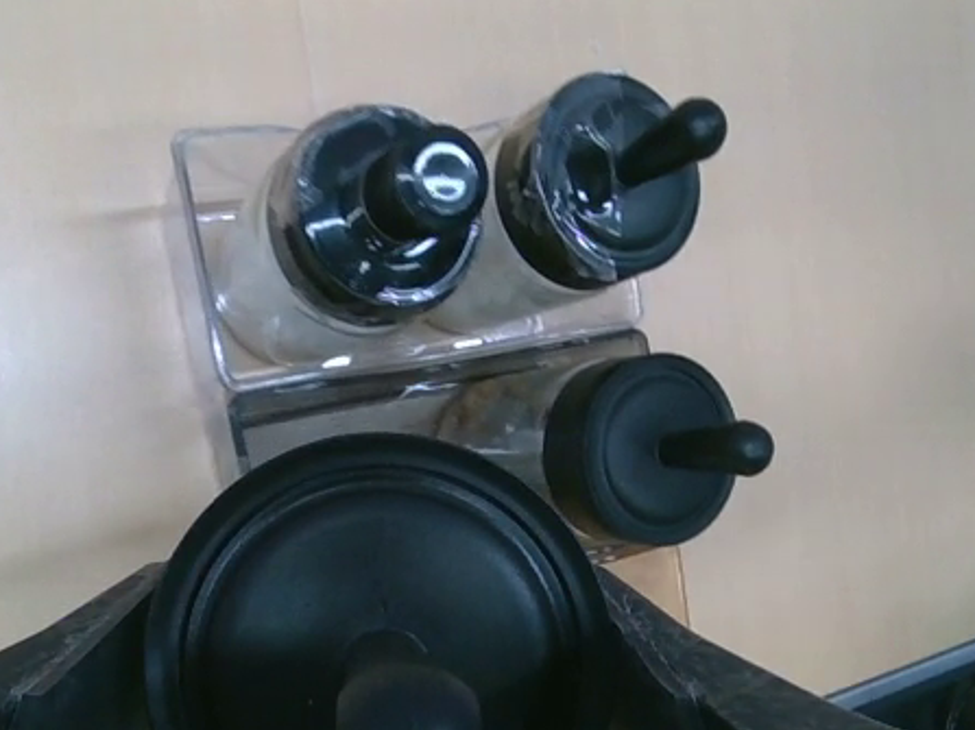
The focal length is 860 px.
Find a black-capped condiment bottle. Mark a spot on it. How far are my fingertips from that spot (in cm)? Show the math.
Where the fingertips would meet: at (377, 582), depth: about 14.9 cm
Black-capped condiment bottle: at (354, 238), depth: about 21.8 cm
Ahead = object depth - fingertip depth = 21.8 - 14.9 = 6.9 cm
Right of the fingertips: about -0.9 cm
Down from the fingertips: about -8.1 cm
Total distance = sqrt(ahead^2 + right^2 + down^2) = sqrt(6.9^2 + (-0.9)^2 + (-8.1)^2) = 10.7 cm
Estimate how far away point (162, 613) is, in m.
0.108
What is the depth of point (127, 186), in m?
0.309
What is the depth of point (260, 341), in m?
0.265
